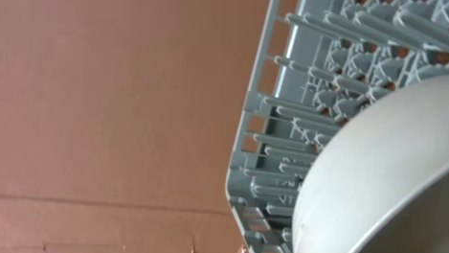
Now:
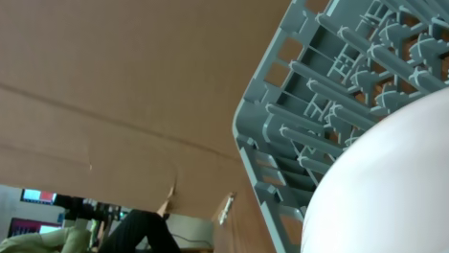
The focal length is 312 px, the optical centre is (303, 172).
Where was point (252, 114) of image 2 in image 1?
[238, 178]
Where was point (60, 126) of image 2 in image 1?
[97, 219]
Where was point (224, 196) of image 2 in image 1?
[238, 249]
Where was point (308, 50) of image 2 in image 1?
[270, 120]
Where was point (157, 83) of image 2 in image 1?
[163, 170]
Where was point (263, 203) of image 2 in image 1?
[250, 247]
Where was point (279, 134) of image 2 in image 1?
[263, 189]
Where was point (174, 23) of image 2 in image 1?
[168, 124]
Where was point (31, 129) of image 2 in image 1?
[76, 227]
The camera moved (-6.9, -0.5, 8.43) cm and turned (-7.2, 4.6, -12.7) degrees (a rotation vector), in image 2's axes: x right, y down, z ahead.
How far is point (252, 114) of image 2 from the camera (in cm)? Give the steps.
Same point in image 1: (238, 178)
Lens distortion: small
Corrected for the turn = (238, 178) rotated by (7.2, -4.6, 12.7) degrees = (216, 121)
Disparity in x = 216 - 252 = -36 px
Pixels from centre = 216 - 303 = -87 px
Depth = (focal length * move right - pixels from centre * move ahead) / disparity = (312 * (-6.9) - (-87) * 8.43) / (-36) = (-2152.8 - (-733.41)) / (-36) = -1419.39 / (-36) = 39.4 cm
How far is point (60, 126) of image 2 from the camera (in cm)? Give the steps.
Same point in image 1: (97, 219)
Lens distortion: small
Corrected for the turn = (97, 219) rotated by (7.2, -4.6, 12.7) degrees = (58, 130)
Disparity in y = 130 - 126 = 4 px, too small to triangulate
Depth by eye ≈ 40.4 cm
